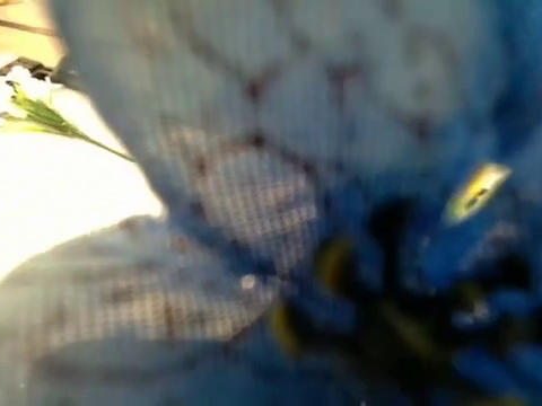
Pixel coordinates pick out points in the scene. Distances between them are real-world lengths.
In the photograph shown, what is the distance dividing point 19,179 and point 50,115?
0.128 m

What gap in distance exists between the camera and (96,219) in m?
0.473

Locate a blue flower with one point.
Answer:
[398,227]

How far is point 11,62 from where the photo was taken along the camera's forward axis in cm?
73.0

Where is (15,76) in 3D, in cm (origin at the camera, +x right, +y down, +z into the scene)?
(-43.8, -21.9, 67.1)

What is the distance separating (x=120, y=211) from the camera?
0.476m

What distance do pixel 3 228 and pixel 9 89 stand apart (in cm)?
29.0

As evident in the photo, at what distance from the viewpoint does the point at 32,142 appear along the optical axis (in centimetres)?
59.7

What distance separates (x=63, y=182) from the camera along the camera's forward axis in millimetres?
527

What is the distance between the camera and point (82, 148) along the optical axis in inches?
22.35

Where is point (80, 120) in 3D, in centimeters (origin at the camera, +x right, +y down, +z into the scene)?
(-29.9, -13.1, 60.7)

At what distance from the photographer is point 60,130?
1.984ft

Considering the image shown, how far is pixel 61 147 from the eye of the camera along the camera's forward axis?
22.74 inches
